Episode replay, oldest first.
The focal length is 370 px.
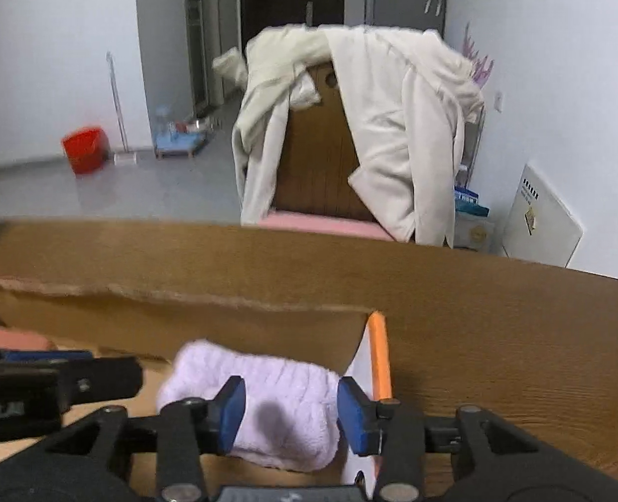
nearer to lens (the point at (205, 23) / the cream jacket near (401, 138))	cream jacket near (401, 138)
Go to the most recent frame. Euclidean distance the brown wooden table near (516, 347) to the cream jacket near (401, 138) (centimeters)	58.0
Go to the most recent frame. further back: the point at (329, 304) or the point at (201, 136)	point at (201, 136)
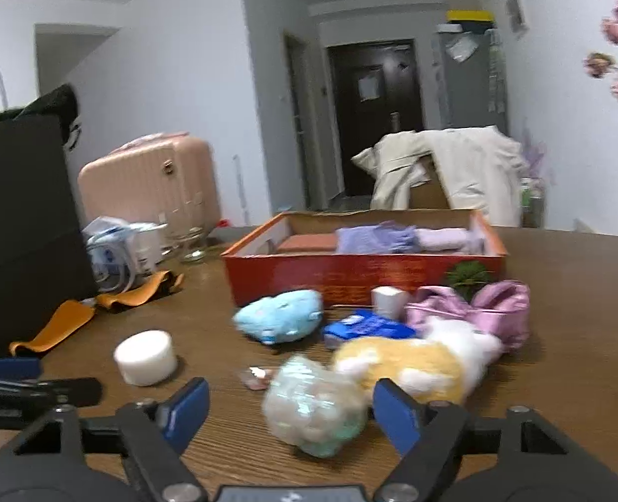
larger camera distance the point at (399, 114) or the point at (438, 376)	point at (399, 114)
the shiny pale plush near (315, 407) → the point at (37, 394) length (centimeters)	16.4
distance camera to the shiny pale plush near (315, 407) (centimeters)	20.8
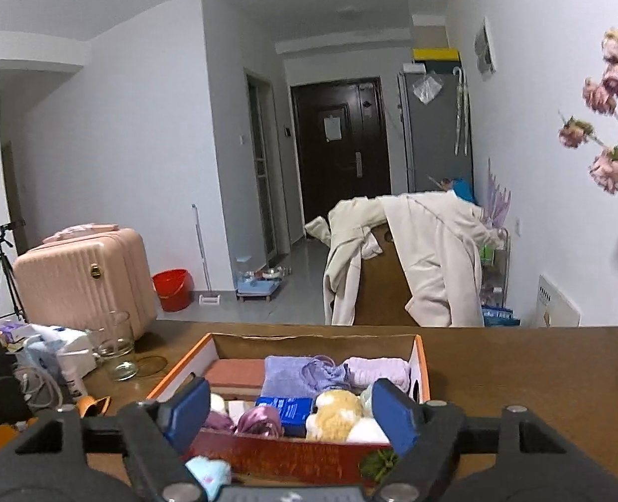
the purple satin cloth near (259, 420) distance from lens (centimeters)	35.7
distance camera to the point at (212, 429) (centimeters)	33.8
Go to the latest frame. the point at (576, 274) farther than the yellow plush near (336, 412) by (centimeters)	62.4
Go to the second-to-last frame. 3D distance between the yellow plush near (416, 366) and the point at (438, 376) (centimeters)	1.6
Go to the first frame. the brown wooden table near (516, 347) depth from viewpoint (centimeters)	25.8
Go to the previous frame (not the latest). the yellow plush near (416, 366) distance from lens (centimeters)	22.3
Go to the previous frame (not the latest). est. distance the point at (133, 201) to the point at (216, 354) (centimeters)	50.5
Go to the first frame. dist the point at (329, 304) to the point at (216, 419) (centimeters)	20.5
